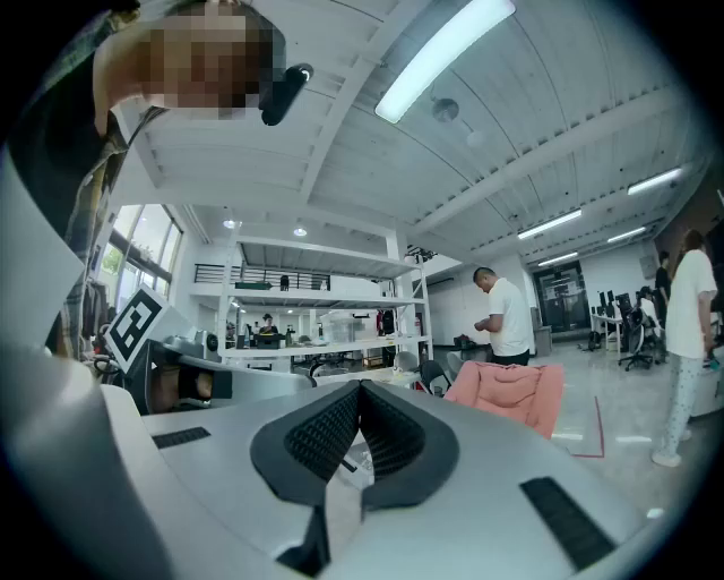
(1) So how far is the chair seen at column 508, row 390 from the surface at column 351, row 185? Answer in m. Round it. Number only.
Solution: 2.5
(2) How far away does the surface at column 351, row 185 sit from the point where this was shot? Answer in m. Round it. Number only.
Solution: 2.0
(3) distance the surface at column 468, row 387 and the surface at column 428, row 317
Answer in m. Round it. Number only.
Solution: 1.1
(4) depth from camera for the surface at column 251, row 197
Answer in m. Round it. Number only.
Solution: 1.7
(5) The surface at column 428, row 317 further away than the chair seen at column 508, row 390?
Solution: yes
